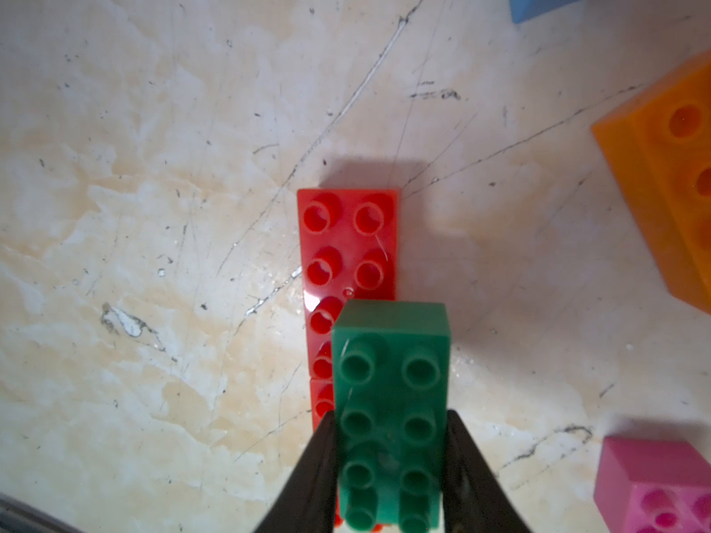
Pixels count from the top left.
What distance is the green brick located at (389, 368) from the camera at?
Somewhere near 8 cm.
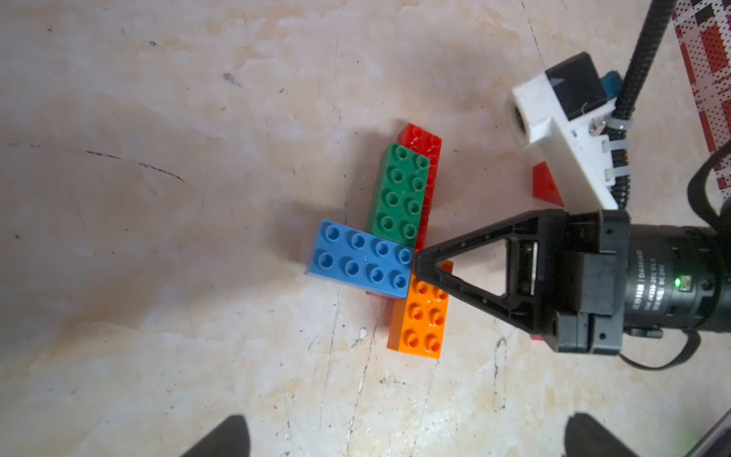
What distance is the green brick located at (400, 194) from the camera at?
Somewhere near 22 cm.
